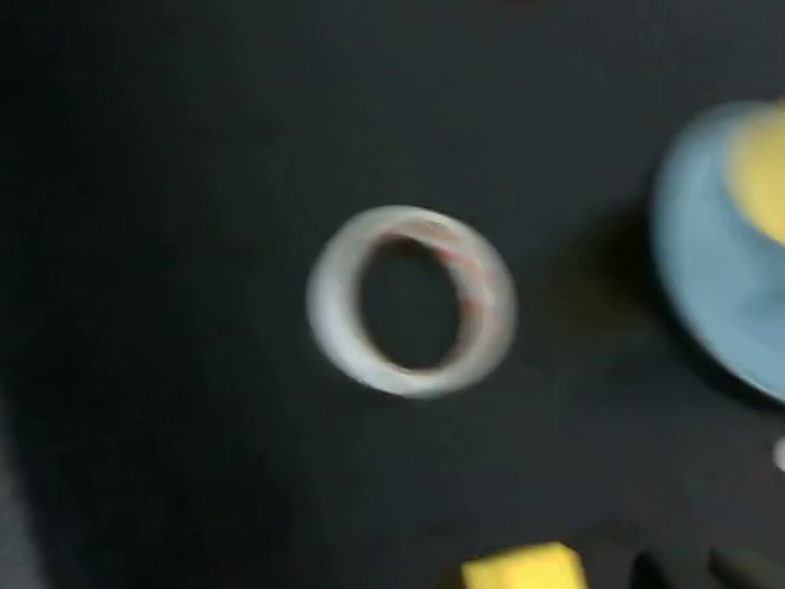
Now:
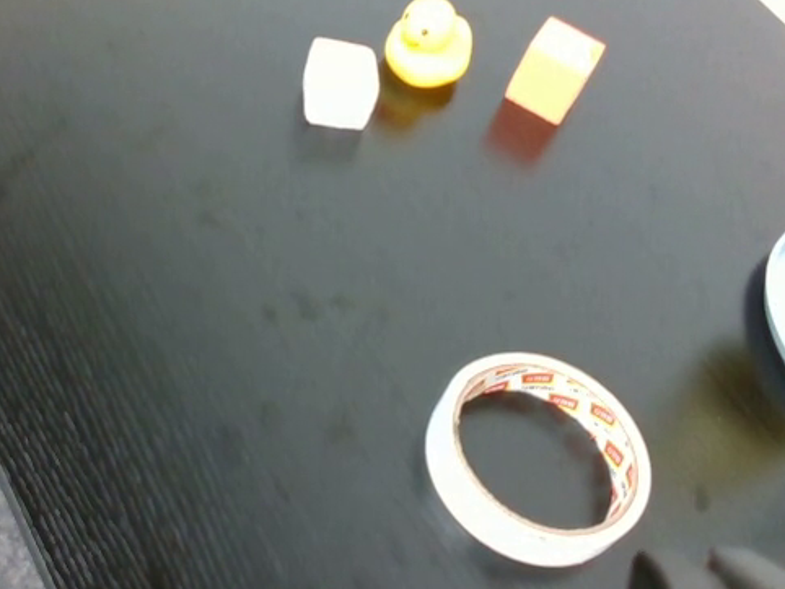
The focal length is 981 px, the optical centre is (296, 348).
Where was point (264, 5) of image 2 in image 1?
out of view
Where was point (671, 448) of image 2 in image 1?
[523, 305]
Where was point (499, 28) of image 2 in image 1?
out of view
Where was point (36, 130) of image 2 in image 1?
out of view
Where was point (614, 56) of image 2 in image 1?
out of view
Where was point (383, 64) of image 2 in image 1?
out of view
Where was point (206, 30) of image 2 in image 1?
out of view
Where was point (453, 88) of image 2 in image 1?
out of view
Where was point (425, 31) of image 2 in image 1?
out of view
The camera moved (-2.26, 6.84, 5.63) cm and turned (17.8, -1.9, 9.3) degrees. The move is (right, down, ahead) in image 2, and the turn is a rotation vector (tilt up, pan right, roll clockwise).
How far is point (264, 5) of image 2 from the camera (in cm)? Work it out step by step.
Match in image 1: out of view, so can't triangulate
Depth by eye ≈ 52.7 cm
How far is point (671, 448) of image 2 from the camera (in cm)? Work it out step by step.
Match in image 1: (523, 305)
Lens distortion: small
With the camera's turn undone = (523, 305) rotated by (-17.8, 1.9, -9.3) degrees = (580, 575)
Shift in y = 575 - 448 = 127 px
Pixels from centre = 575 - 348 = 227 px
Depth = (focal length · move down - pixels from centre · move ahead) / shift = (981 · 6.84 - 227 · 5.63) / 127 = (6710.04 - 1278.01) / 127 = 5432.03 / 127 = 42.8 cm
